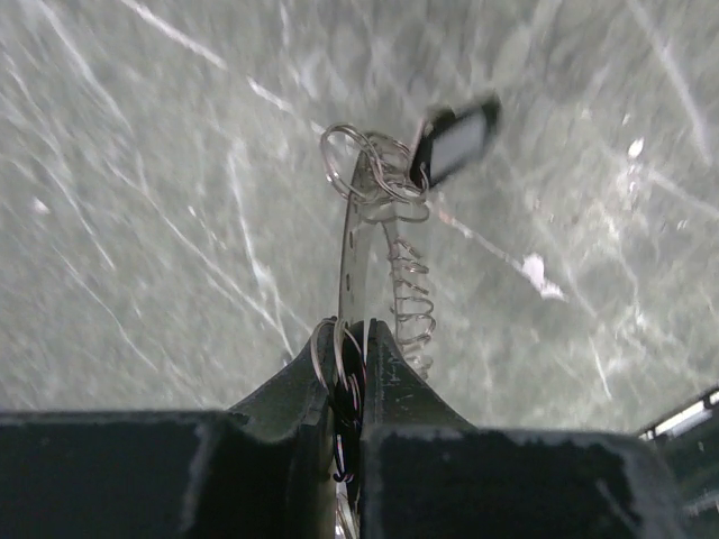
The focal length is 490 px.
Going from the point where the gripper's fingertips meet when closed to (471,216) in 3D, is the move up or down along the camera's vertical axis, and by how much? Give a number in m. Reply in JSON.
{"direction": "up", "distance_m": 0.048}

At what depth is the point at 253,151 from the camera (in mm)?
289

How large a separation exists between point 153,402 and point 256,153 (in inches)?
11.45

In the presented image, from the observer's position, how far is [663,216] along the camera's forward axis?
0.23 meters

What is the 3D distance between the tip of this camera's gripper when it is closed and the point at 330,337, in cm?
2.7

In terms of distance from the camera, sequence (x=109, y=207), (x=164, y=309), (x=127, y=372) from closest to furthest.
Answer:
(x=109, y=207) → (x=164, y=309) → (x=127, y=372)

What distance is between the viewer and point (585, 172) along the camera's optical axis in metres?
0.23

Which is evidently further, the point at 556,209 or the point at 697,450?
the point at 697,450

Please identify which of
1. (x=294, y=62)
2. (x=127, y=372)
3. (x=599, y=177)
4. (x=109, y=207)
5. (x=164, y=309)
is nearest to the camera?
(x=599, y=177)

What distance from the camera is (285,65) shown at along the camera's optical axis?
25.6 cm

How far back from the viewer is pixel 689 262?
0.24m

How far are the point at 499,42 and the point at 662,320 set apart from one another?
0.17 m

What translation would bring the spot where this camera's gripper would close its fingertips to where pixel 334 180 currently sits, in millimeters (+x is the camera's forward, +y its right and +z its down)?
(121, -14, -68)

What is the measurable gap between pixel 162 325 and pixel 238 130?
0.19 metres

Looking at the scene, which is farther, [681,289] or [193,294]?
[193,294]

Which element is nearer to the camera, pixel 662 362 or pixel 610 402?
pixel 662 362

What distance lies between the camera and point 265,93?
0.27m

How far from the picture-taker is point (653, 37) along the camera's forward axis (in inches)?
7.82

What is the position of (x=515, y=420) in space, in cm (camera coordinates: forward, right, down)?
(33.2, 10.8, 10.5)

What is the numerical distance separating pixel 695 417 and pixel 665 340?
0.06 meters

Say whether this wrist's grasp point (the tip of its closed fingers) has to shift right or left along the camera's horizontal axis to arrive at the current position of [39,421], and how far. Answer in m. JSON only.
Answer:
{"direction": "left", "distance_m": 0.022}

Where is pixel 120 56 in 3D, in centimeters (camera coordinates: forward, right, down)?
(28.5, -13.8, -12.3)

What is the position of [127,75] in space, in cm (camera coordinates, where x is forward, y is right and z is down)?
(29.0, -13.7, -11.4)

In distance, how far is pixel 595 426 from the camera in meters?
0.31

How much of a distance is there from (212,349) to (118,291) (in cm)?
8.8

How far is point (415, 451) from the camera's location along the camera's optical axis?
0.03 meters

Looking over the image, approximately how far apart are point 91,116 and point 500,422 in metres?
0.34
